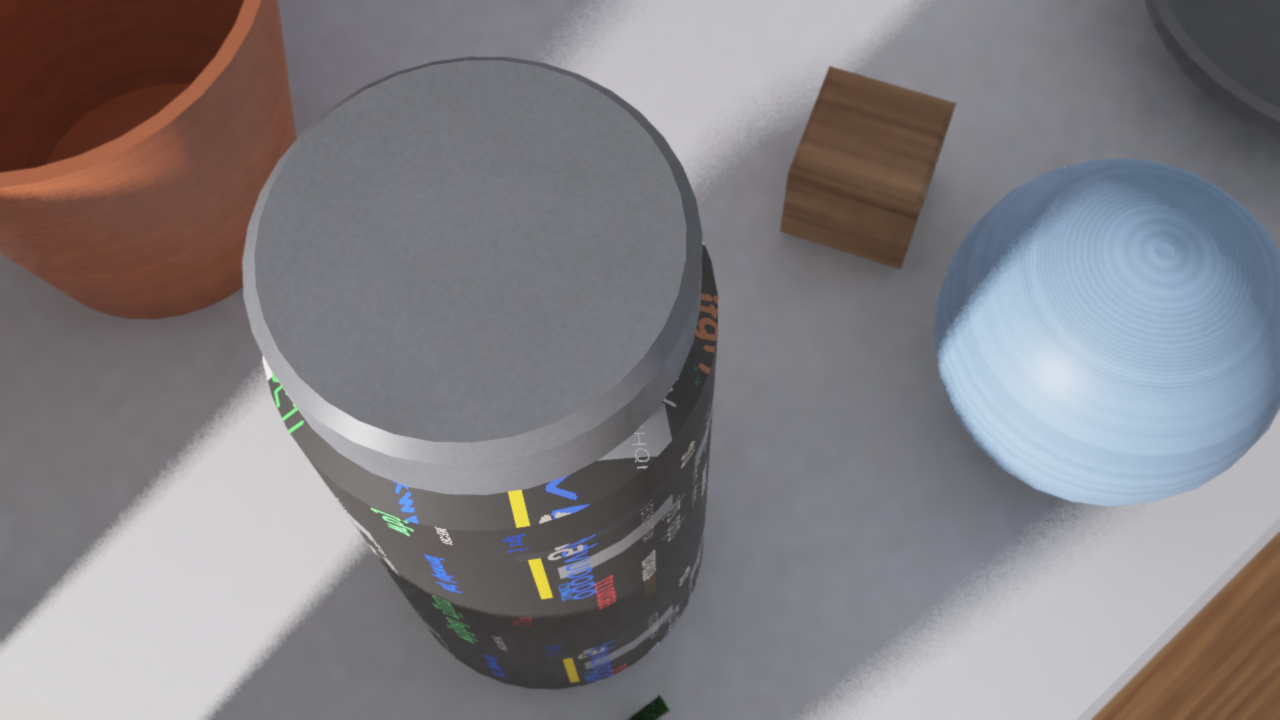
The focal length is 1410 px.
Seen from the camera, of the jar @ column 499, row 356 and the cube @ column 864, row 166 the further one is the cube.
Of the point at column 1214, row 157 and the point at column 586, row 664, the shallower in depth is the point at column 586, row 664.
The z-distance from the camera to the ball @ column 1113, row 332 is 24.2 centimeters.
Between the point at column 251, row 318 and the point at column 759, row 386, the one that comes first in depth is the point at column 251, row 318.
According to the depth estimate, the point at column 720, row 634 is 28.5 centimeters from the camera.
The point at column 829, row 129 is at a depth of 29.9 centimeters.
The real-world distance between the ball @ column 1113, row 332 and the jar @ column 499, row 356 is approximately 12.4 centimeters.
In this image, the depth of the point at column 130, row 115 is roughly 33.4 centimeters.
